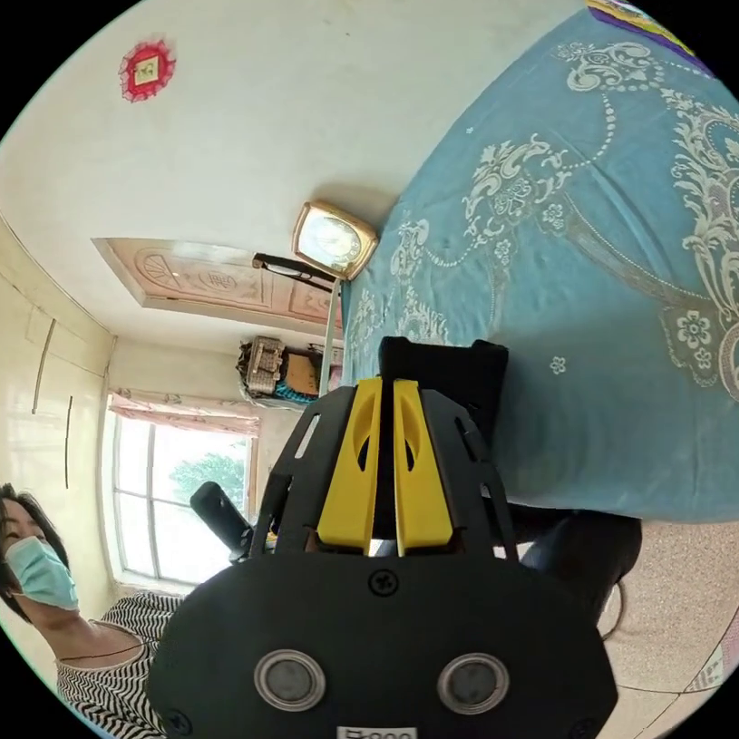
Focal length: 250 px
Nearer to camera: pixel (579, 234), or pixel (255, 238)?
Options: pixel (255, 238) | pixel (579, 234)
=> pixel (579, 234)
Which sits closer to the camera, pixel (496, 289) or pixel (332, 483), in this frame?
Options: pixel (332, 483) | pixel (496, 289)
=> pixel (332, 483)
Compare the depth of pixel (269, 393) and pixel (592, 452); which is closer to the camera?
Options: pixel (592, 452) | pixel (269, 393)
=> pixel (592, 452)
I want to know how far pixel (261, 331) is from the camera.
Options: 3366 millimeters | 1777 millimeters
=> 1777 millimeters
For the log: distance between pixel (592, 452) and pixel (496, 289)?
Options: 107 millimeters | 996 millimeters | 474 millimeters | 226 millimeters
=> 226 millimeters
